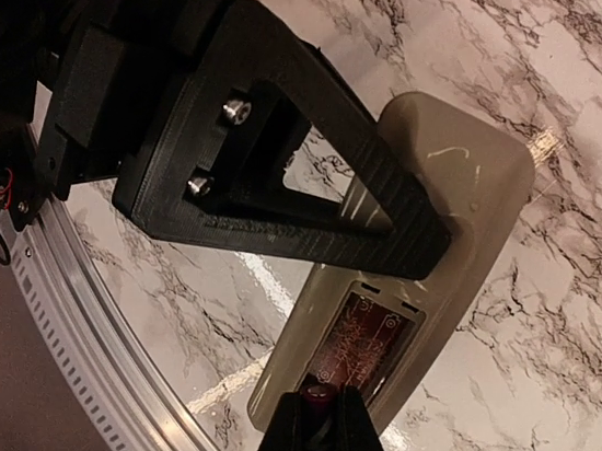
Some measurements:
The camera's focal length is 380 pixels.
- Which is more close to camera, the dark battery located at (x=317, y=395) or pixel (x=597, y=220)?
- It looks like the dark battery located at (x=317, y=395) is nearer.
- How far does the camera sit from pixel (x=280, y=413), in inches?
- Close to 3.2 inches.
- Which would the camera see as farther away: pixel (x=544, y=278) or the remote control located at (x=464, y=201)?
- Probably pixel (x=544, y=278).
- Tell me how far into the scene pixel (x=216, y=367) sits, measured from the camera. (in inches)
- Approximately 10.1 inches.
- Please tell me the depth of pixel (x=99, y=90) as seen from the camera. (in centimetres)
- Pixel (x=99, y=90) sits about 7.1 centimetres away.
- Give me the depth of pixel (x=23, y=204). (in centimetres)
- Approximately 30.6 centimetres.
